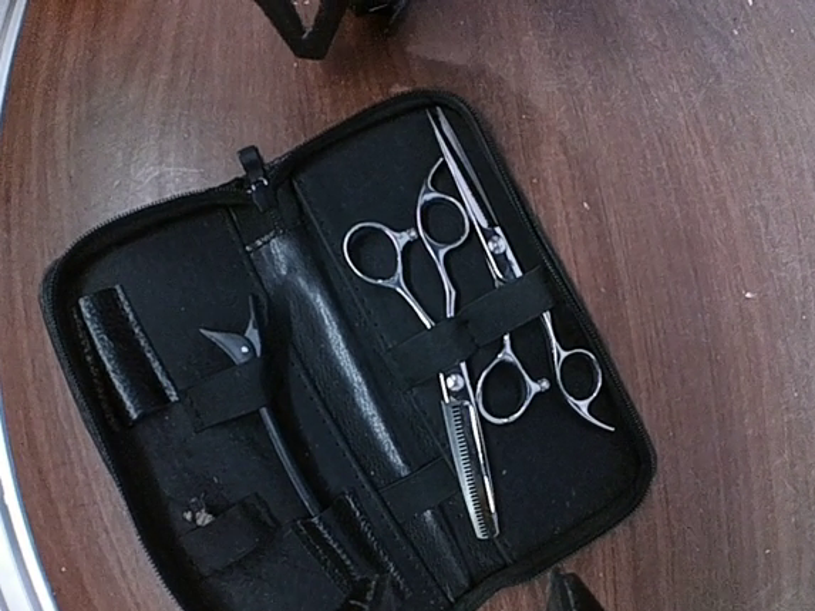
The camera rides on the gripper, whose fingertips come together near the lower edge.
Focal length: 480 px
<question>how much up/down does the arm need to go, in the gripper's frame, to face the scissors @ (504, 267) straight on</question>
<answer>up: 33 mm</answer>
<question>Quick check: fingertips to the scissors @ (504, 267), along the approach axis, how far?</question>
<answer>roughly 137 mm</answer>
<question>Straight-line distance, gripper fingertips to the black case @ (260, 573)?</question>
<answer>roughly 115 mm</answer>
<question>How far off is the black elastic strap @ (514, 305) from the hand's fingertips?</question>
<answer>roughly 132 mm</answer>
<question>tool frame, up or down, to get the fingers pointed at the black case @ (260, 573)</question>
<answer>down</answer>
